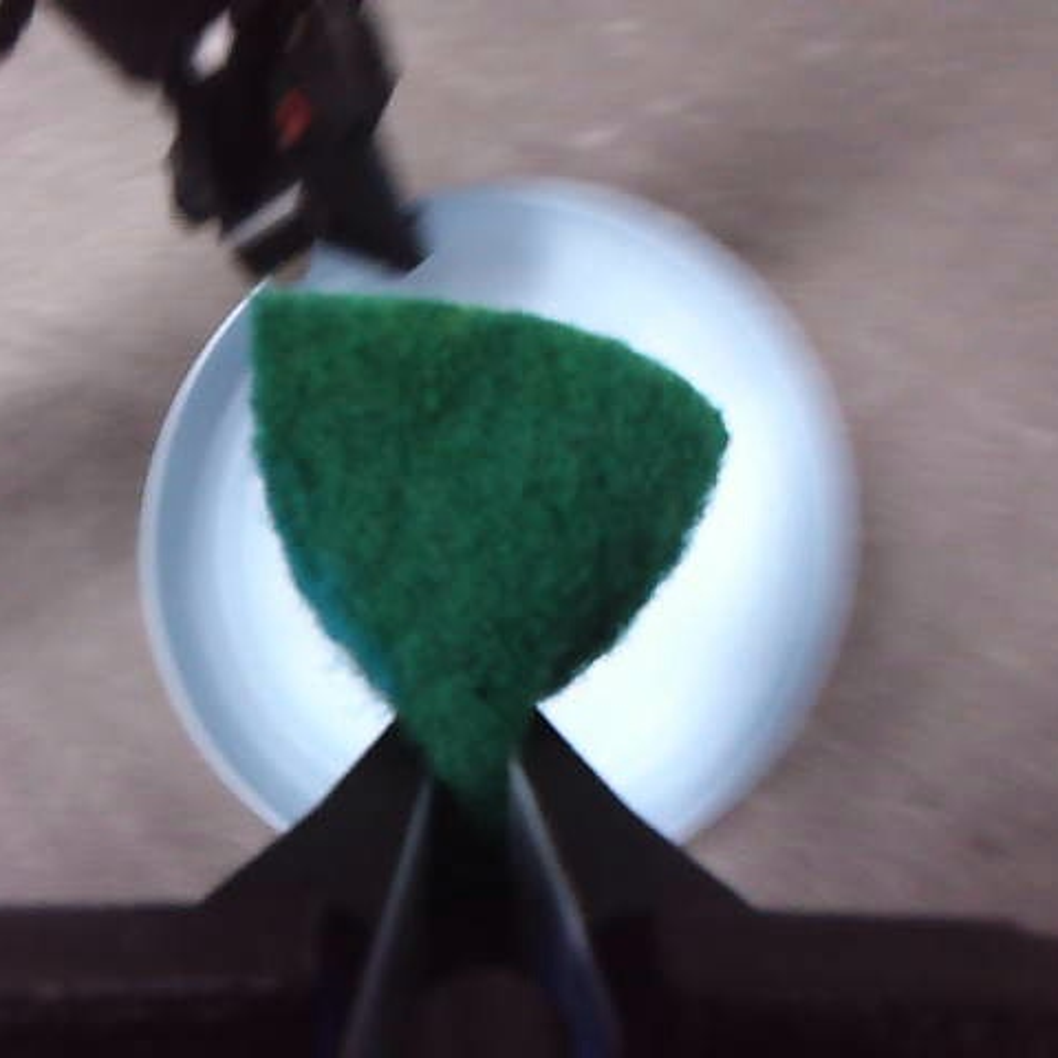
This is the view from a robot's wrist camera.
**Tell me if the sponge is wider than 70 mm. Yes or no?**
no

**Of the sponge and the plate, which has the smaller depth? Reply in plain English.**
Should be the sponge.

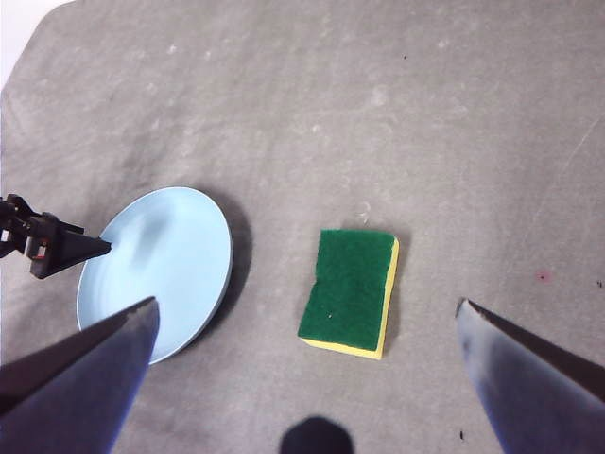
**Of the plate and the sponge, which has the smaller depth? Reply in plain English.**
Should be the sponge.

